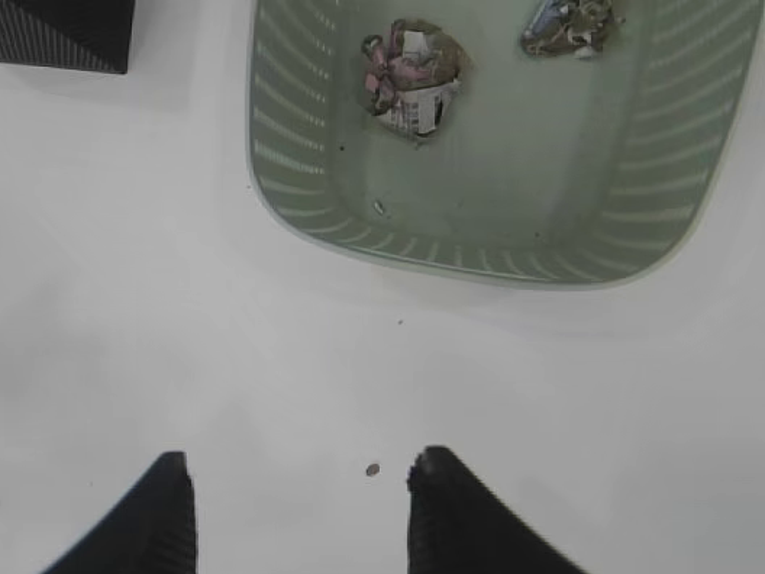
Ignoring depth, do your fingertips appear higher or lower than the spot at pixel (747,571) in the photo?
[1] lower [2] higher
2
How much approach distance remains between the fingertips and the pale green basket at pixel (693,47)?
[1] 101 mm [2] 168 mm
2
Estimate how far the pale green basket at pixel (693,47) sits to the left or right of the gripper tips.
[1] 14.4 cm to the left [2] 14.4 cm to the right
2
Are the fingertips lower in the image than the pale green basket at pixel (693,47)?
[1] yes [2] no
1
